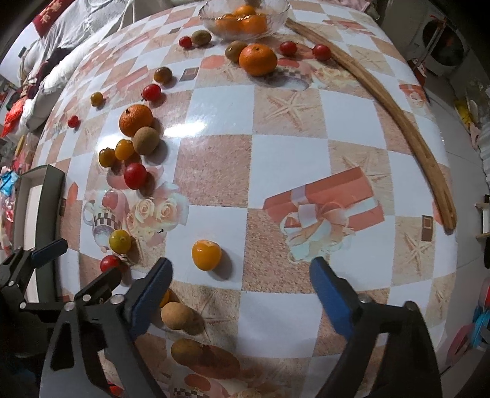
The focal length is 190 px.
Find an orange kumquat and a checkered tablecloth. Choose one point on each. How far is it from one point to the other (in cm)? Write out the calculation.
Orange kumquat: at (206, 254), depth ≈ 12.4 cm
Checkered tablecloth: at (306, 165), depth ≈ 14.3 cm
Gap across the image ≈ 10.1 cm
Depth gap = 14.3 - 12.4 = 1.9 cm
Distance = √(gap across the image² + depth gap²) = √(10.1² + 1.9²) = 10.3 cm
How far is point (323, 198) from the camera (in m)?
0.137
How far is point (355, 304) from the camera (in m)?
0.062
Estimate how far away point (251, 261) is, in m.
0.138
